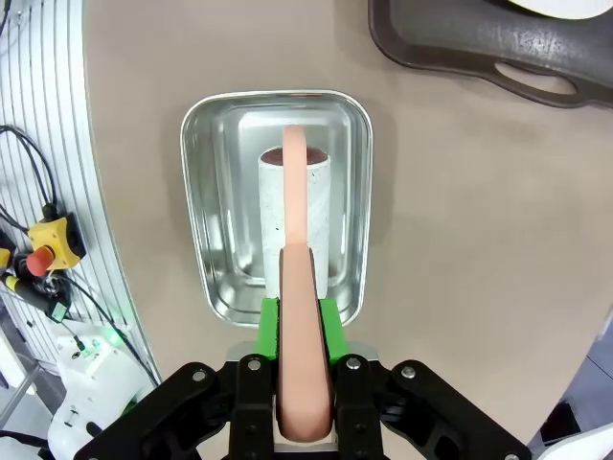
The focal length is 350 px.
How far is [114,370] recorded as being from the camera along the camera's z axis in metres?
0.555

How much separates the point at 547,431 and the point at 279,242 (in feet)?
8.120

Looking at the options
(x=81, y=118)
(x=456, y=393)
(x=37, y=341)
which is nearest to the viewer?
(x=456, y=393)

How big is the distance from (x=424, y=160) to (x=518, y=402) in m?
0.392

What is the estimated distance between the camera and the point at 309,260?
0.523 ft

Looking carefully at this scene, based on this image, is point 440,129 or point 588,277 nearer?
point 440,129

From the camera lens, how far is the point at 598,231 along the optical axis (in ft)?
0.921

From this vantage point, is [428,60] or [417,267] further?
[417,267]

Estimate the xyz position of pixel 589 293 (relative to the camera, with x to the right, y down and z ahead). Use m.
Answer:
(0.338, 0.069, 0.315)

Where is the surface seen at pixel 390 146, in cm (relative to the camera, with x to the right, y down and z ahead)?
(6.6, -7.2, 26.6)

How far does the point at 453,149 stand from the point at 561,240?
16.1 centimetres

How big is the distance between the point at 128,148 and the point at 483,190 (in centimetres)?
31.7

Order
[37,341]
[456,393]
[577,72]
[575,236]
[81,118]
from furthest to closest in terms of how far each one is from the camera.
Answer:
1. [37,341]
2. [81,118]
3. [575,236]
4. [577,72]
5. [456,393]

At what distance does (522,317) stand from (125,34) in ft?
1.600

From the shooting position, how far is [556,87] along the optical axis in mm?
227

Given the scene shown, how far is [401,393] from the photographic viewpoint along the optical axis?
0.095 meters

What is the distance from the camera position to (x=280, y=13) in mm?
226

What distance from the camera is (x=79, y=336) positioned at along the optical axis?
1.878 ft

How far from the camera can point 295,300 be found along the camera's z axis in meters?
0.136

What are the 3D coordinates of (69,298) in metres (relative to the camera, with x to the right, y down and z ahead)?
(-0.452, 0.117, 0.541)

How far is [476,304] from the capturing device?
1.071ft

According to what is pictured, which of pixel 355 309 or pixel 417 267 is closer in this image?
pixel 355 309

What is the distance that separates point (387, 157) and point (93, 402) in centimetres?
61.0
